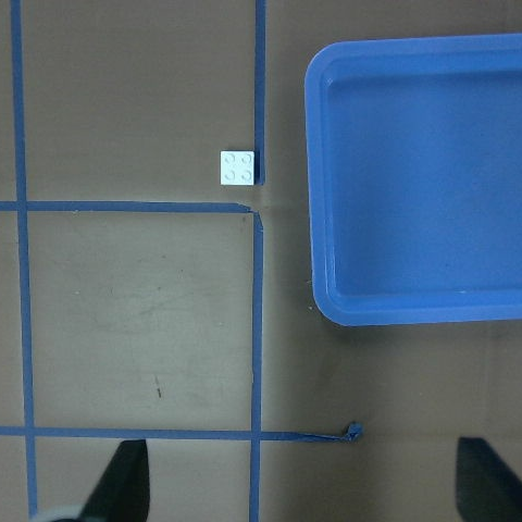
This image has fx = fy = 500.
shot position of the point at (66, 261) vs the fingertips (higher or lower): Higher.
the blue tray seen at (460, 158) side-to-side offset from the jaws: 18.1 centimeters to the right.
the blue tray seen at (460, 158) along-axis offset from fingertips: 35.6 centimeters.
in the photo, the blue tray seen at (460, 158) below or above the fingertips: Above.
